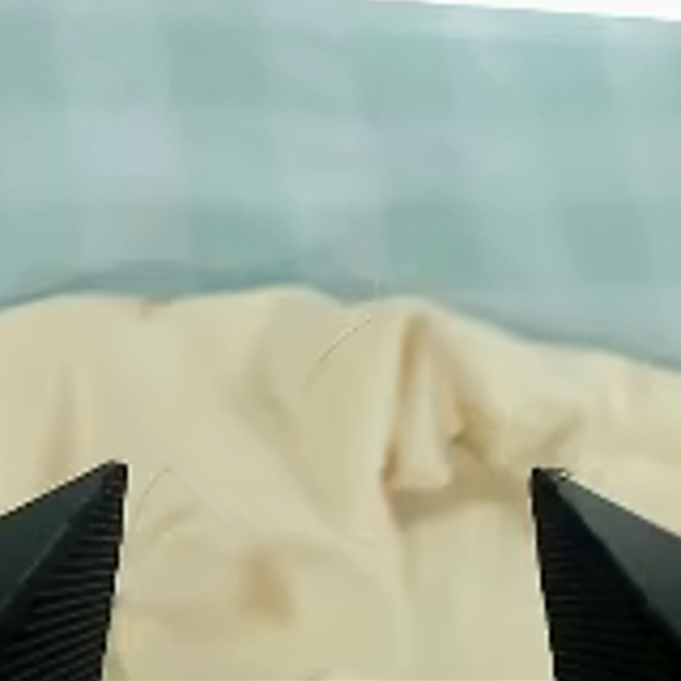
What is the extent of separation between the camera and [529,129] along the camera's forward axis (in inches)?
17.04

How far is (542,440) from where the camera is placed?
398 millimetres

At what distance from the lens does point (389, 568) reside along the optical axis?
1.209 ft

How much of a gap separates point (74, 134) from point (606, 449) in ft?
0.773

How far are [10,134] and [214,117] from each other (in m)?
0.075

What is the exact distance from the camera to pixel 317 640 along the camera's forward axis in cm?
35.5

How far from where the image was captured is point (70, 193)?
1.180 feet

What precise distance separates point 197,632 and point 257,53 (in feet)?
0.716

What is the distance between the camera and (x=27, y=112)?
360 millimetres

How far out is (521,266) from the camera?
0.415 metres

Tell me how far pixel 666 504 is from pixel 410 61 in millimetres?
208

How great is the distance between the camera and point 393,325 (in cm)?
39.0

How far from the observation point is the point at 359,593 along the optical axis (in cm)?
36.3

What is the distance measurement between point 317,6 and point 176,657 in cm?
25.4

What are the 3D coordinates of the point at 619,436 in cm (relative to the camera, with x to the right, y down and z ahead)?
(11.2, 3.8, 40.9)

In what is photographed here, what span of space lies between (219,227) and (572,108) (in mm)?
170

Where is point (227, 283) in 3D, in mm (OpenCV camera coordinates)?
(-41, -21, 374)

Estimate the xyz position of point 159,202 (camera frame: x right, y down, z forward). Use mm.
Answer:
(-66, -50, 372)
